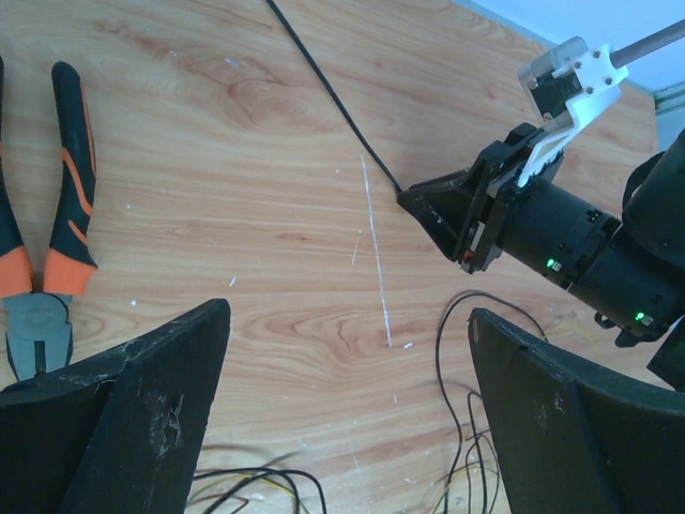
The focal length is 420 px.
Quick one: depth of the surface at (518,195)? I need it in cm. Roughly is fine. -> Roughly 26 cm from the viewpoint.
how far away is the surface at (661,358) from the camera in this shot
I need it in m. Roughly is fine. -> Maybe 0.23 m.
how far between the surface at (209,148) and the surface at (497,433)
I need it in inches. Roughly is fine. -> Somewhere around 10 in.
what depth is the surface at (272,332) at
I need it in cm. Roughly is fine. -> The camera is 31 cm from the surface at (272,332).
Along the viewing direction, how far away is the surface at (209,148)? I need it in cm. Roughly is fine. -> Roughly 29 cm from the viewpoint.
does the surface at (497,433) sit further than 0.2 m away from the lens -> no
